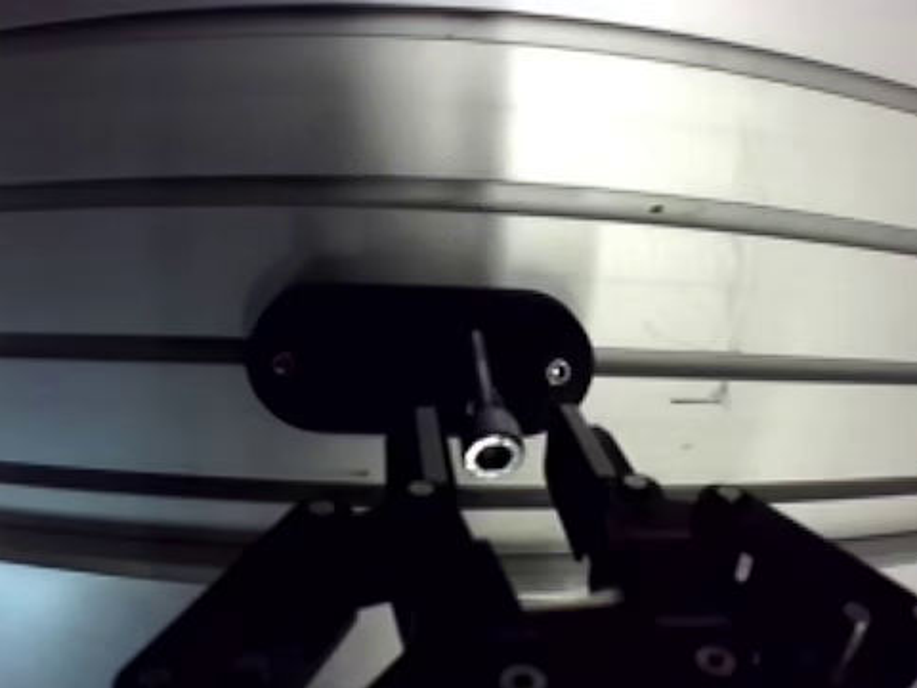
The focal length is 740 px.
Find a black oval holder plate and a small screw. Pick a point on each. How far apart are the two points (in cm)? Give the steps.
Black oval holder plate: pixel (358, 358), depth: about 21.5 cm
Small screw: pixel (558, 369), depth: about 21.8 cm
Gap across the image: about 6.1 cm
Depth gap = 21.8 - 21.5 = 0.3 cm
Distance = sqrt(gap across the image^2 + depth gap^2) = sqrt(6.1^2 + 0.3^2) = 6.1 cm
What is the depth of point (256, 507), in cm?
24.8
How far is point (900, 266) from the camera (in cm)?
20.8
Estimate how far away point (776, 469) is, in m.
0.238
